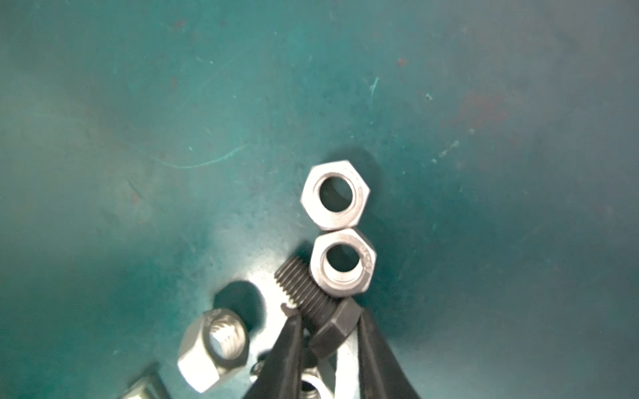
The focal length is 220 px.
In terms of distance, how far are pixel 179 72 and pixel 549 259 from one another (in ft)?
0.577

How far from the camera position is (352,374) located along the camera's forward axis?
4.02 inches

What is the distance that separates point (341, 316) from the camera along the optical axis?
0.272 ft

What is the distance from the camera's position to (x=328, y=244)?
0.285 ft

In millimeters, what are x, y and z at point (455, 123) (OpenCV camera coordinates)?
(53, -27, 92)

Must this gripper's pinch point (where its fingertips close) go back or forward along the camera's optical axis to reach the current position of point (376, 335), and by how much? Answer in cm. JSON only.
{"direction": "back", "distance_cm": 1.9}

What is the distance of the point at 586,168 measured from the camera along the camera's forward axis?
3.53 inches

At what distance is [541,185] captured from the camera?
0.300 ft

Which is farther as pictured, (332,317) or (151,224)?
(151,224)

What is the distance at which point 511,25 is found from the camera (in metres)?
0.089

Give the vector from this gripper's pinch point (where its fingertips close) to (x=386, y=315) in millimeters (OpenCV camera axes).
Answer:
(27, 0, 5)

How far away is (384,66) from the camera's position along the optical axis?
9.3 cm

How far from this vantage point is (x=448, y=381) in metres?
0.099

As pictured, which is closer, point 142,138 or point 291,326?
point 291,326

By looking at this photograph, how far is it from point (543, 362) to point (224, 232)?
14.9cm

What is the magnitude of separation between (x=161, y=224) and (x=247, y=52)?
3.30 inches

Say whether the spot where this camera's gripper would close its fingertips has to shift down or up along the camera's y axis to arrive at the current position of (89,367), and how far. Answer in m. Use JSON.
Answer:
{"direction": "down", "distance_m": 0.032}

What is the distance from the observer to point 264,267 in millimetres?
103

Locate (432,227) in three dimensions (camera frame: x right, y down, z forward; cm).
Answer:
(4.5, 1.4, 9.6)

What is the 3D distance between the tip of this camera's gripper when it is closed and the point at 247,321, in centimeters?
3.8

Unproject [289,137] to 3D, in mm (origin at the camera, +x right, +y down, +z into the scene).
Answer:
(-16, -23, 98)

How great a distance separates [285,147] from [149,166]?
65 millimetres

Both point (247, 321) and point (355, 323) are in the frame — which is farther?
point (247, 321)

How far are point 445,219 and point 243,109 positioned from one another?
9.8cm
